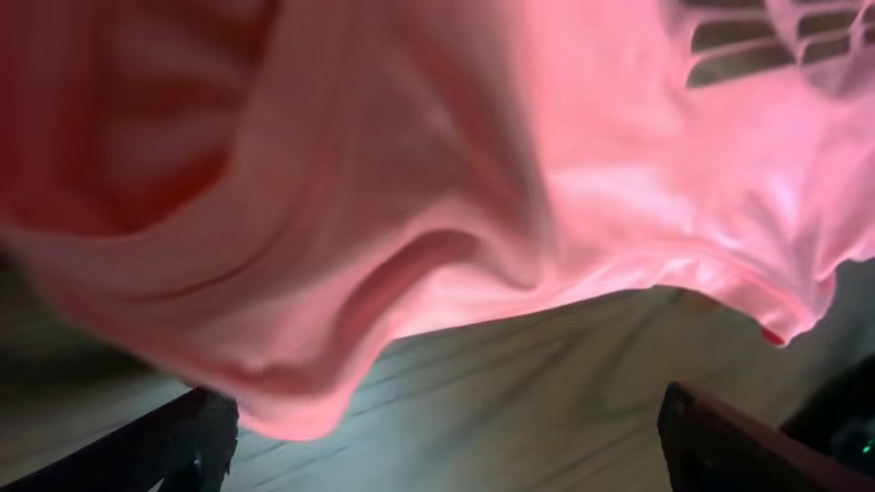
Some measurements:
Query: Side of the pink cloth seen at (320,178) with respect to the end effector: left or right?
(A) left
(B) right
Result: A
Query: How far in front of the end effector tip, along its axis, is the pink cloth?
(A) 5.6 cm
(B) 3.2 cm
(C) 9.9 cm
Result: B
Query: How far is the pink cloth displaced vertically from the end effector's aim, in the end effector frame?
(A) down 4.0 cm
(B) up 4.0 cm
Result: B
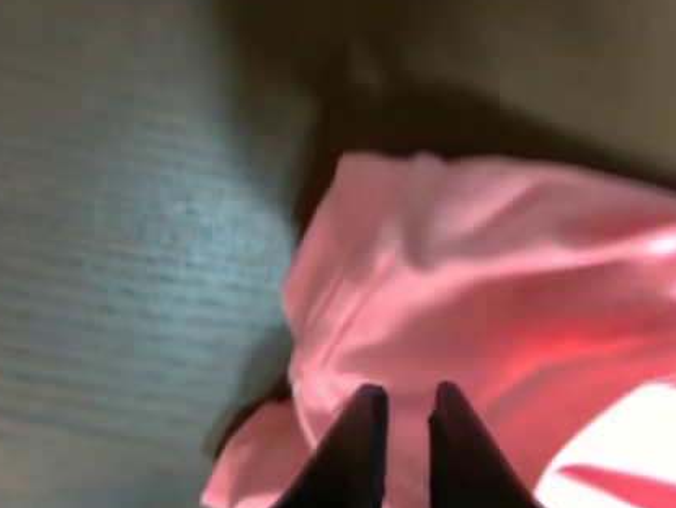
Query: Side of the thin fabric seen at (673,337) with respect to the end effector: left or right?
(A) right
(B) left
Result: A
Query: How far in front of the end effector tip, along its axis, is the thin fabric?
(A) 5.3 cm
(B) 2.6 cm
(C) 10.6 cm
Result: A
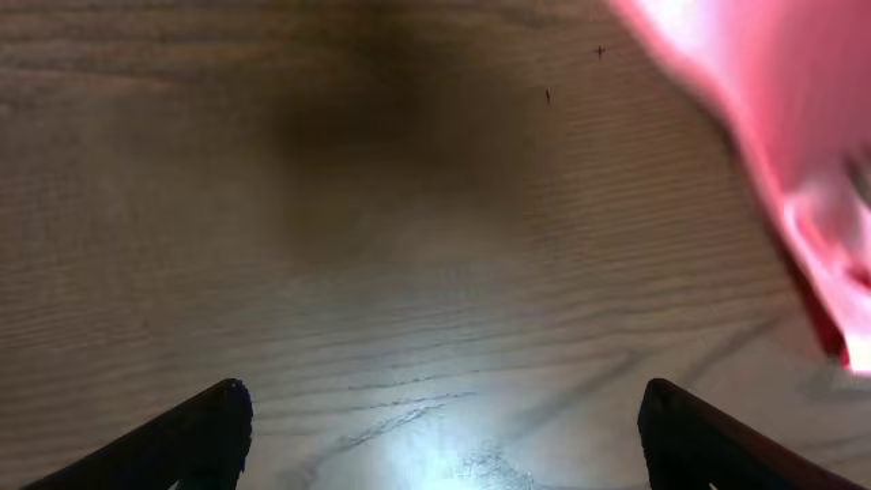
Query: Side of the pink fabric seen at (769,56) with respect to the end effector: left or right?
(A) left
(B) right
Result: B
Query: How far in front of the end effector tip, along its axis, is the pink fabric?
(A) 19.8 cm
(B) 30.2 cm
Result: A
